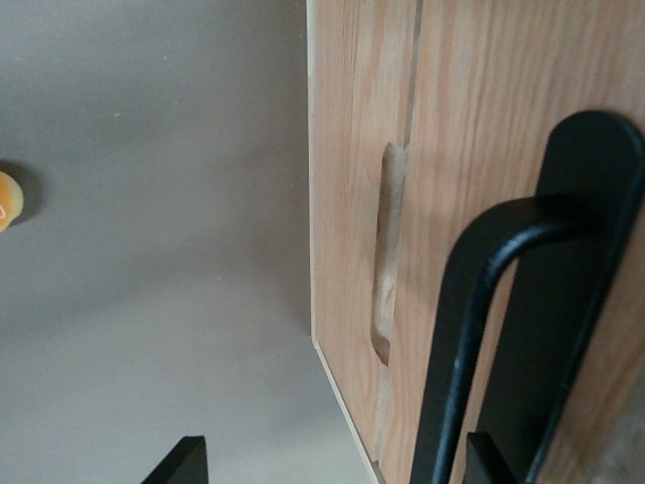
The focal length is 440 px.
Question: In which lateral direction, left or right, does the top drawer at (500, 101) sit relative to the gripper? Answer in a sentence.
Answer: To center on the top drawer at (500, 101), the arm must translate right.

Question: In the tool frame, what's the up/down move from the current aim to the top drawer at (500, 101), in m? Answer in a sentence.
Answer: From the hand camera's perspective, the top drawer at (500, 101) is offset from the gripper centerline by 0.110 m up.

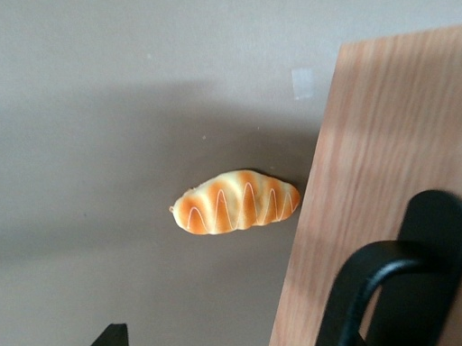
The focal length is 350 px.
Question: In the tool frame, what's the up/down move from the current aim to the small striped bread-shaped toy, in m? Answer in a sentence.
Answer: From the hand camera's perspective, the small striped bread-shaped toy is offset from the gripper centerline by 0.017 m up.

